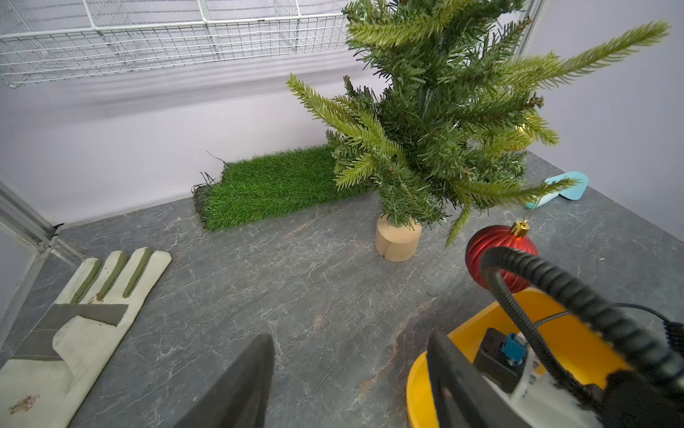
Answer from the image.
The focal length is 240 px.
Measured in 3D, the distance from point x=136, y=129 to point x=196, y=277 is 0.303 m.
Point x=472, y=28 sits 0.200 m from the camera.
Between point x=538, y=159 and point x=196, y=277, the one closer to the camera is point x=196, y=277.
Seen from the camera, of point x=466, y=174 and point x=354, y=380 the further one is point x=354, y=380.
Between point x=196, y=182 and point x=136, y=129, the one lying at greater depth is point x=196, y=182.
The actual distance between point x=354, y=380 and point x=472, y=28 is close to 0.372 m.
In the real scene, point x=196, y=182 and point x=538, y=159 are separated by 0.886 m, point to point.
